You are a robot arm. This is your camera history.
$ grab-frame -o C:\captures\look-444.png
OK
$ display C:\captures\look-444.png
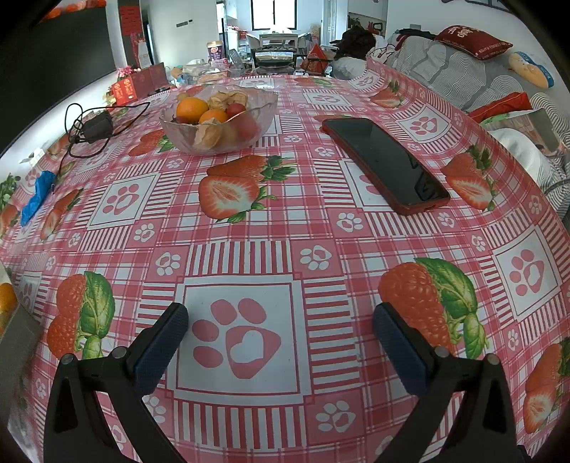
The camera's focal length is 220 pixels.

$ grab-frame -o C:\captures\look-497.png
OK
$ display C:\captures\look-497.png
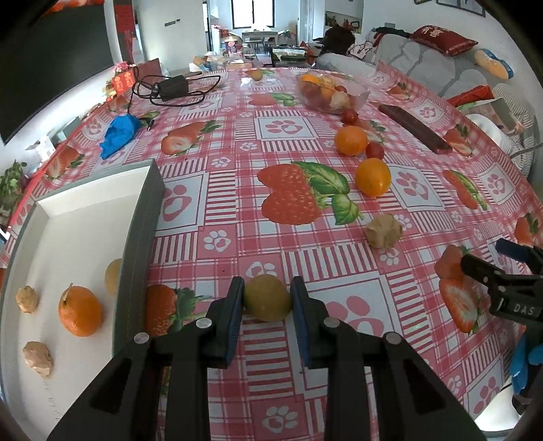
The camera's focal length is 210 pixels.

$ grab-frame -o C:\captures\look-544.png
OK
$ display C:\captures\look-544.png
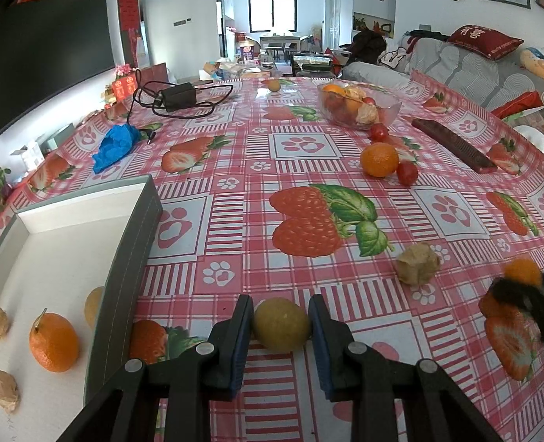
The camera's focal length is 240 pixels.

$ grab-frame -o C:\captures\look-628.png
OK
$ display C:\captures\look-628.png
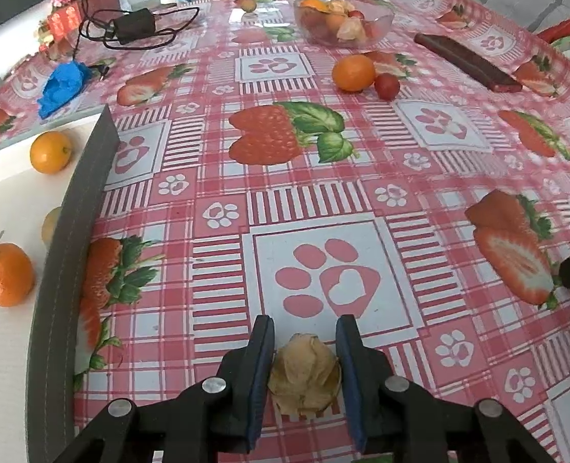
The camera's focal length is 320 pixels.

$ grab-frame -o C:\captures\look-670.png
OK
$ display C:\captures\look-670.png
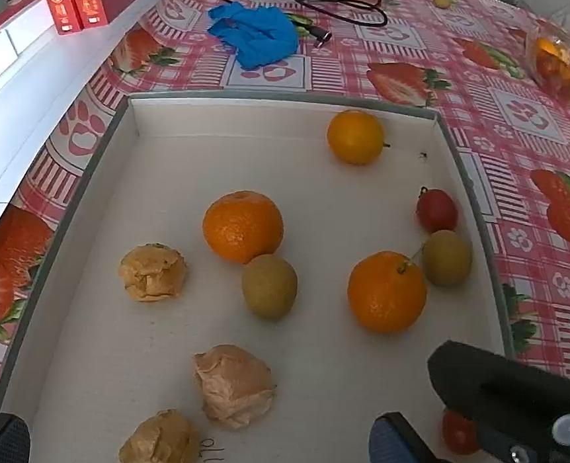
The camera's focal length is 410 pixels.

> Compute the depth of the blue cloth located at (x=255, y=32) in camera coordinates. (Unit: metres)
Around 0.377 metres
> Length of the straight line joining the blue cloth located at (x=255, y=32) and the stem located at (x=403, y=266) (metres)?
Around 0.308 metres
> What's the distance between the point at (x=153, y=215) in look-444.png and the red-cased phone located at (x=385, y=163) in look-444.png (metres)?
Around 0.211 metres
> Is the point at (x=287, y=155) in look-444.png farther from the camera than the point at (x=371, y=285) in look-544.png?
Yes
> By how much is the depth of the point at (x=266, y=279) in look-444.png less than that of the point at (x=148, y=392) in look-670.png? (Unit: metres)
0.031 metres
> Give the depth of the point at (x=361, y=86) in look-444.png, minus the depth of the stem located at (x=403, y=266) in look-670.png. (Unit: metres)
0.206 metres
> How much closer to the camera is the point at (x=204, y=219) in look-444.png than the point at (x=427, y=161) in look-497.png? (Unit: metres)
0.068 metres
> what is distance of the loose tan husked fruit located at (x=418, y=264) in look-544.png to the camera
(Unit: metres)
Around 0.116 metres
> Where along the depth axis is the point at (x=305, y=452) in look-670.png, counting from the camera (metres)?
Around 0.145 metres
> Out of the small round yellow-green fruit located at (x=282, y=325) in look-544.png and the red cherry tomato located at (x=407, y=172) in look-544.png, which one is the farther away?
The red cherry tomato
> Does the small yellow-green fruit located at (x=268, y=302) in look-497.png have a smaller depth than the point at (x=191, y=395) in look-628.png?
No
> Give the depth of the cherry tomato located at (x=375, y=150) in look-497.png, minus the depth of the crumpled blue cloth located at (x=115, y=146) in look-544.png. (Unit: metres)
-0.096 metres
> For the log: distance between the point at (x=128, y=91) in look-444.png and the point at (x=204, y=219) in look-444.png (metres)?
Around 2.513 metres
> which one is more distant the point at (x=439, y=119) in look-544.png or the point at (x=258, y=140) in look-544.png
The point at (x=439, y=119) in look-544.png
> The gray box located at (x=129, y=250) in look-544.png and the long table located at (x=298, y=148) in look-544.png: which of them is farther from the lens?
The long table
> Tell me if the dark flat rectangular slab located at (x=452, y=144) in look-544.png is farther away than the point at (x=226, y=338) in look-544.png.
Yes
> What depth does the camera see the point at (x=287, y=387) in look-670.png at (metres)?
Around 0.163 metres
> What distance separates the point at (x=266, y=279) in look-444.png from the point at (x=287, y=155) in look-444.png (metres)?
Around 0.129 metres
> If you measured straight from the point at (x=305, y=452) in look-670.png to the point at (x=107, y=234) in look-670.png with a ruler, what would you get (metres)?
Around 0.156 metres
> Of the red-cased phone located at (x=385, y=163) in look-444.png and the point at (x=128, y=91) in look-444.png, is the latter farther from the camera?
Yes
